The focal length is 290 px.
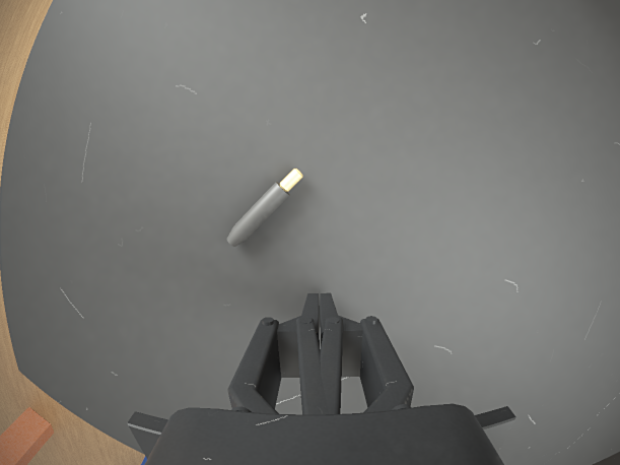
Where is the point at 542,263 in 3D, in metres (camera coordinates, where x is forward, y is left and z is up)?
(0.145, -0.147, -0.022)

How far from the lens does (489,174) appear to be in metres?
0.14

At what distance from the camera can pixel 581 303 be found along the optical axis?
0.15m

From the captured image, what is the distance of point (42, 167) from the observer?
140 millimetres

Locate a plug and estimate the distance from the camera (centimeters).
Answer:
[263, 208], 13.3 centimeters

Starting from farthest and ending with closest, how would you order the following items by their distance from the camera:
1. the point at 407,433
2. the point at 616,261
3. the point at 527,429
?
the point at 527,429, the point at 616,261, the point at 407,433

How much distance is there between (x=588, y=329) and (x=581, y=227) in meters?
0.10

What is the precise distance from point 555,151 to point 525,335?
124 millimetres

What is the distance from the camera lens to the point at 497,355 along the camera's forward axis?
0.521 ft

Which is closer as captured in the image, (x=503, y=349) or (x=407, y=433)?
(x=407, y=433)

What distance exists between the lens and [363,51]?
0.410ft

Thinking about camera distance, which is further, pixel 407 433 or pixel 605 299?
pixel 605 299

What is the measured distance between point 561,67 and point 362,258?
18.3 centimetres

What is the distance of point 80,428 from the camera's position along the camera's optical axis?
3.592 ft

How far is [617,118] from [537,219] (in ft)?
0.41

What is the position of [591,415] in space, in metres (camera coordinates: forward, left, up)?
(0.183, -0.326, -0.226)

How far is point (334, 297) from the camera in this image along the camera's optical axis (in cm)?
15.1

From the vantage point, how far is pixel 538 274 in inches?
5.78
